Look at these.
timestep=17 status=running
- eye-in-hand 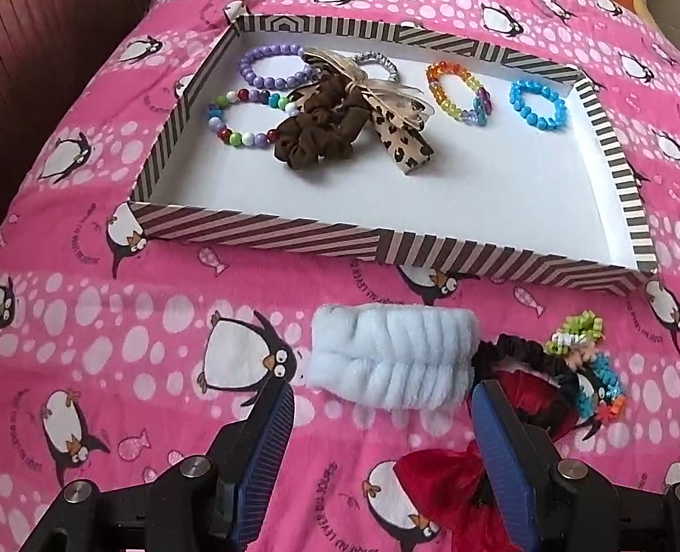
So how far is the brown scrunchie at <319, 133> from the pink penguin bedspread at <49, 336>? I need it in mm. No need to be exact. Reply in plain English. The 3D distance between the brown scrunchie at <319, 133> and the pink penguin bedspread at <49, 336> comes to 214 mm.
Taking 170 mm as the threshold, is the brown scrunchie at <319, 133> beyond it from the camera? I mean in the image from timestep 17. Yes.
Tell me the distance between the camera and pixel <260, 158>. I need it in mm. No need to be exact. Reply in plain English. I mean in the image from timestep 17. The depth of pixel <260, 158> is 276 mm.
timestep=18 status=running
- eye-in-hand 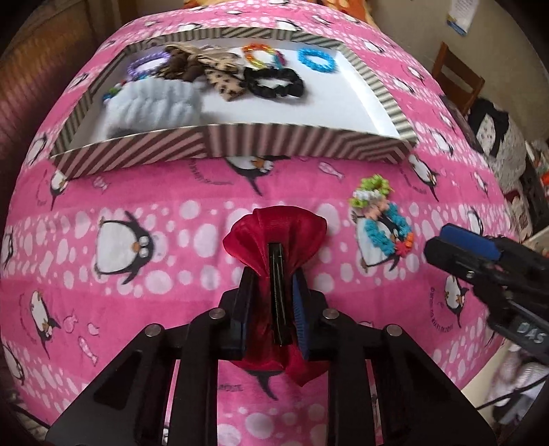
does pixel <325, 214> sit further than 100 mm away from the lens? Yes.
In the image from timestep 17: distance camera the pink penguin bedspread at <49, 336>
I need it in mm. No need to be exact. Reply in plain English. Looking through the camera, the pink penguin bedspread at <49, 336> is about 208 mm away.
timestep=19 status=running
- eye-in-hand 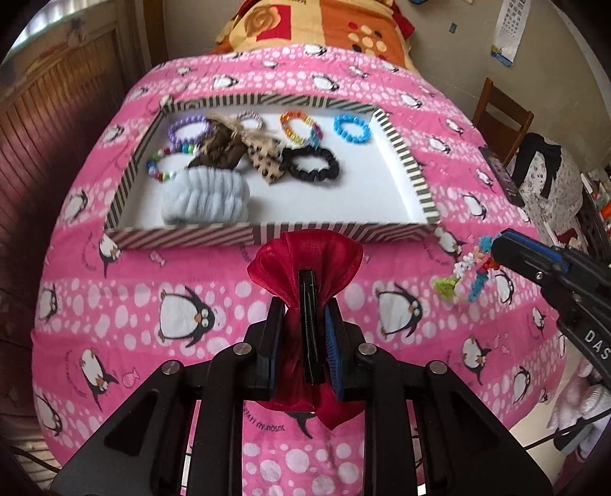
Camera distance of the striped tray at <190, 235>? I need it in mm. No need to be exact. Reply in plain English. The striped tray at <190, 235> lies at roughly 181 mm from the camera.
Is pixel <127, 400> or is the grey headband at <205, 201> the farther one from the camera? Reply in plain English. Measured from the camera, the farther of pixel <127, 400> and the grey headband at <205, 201> is the grey headband at <205, 201>.
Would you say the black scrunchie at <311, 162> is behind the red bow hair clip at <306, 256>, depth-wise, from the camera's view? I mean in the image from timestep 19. Yes.
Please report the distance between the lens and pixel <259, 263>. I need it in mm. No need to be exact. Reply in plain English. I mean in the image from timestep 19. The camera's distance to pixel <259, 263> comes out to 120 mm.
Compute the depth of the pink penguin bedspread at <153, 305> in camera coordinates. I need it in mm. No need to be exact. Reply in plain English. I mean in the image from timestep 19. The pink penguin bedspread at <153, 305> has a depth from the camera of 172 mm.
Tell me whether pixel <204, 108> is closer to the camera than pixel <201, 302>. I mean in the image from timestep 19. No.
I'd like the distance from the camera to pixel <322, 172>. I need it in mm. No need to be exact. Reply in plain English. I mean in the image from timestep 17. In camera coordinates, pixel <322, 172> has a depth of 273 mm.
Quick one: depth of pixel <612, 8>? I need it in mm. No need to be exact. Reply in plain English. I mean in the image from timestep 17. Pixel <612, 8> appears at a camera distance of 418 mm.
